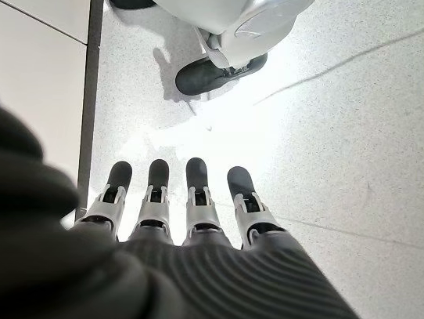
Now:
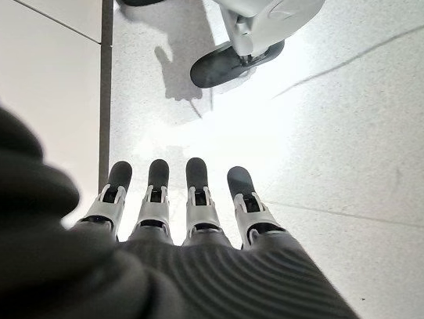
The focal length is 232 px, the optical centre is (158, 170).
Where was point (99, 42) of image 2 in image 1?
[85, 43]
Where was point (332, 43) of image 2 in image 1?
[312, 60]
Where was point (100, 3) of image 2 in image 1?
[88, 4]
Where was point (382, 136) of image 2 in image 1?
[355, 153]
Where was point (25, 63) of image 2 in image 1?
[4, 60]
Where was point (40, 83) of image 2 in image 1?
[19, 81]
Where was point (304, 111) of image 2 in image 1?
[283, 124]
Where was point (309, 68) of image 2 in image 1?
[289, 83]
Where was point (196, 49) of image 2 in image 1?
[183, 56]
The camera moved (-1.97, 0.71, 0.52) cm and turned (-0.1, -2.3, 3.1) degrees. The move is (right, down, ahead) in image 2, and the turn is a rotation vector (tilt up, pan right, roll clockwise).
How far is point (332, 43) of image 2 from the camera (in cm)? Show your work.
Match in image 1: (312, 60)
Lens distortion: small
Without the rotation = (312, 60) rotated by (0.1, 2.3, -3.1) degrees = (319, 48)
Parallax in x = 319 - 332 = -13 px
Pixels from centre = 319 - 158 = 161 px
Depth = (focal length * move right - pixels from centre * move ahead) / parallax = (232 * (-1.97) - 161 * 0.52) / (-13) = (-457.04 - 83.72) / (-13) = -540.76 / (-13) = 41.6 cm
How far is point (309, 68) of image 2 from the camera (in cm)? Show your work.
Match in image 1: (289, 83)
Lens distortion: small
Without the rotation = (289, 83) rotated by (0.1, 2.3, -3.1) degrees = (297, 73)
Parallax in x = 297 - 309 = -12 px
Pixels from centre = 297 - 158 = 139 px
Depth = (focal length * move right - pixels from centre * move ahead) / parallax = (232 * (-1.97) - 139 * 0.52) / (-12) = (-457.04 - 72.28) / (-12) = -529.32 / (-12) = 44.1 cm
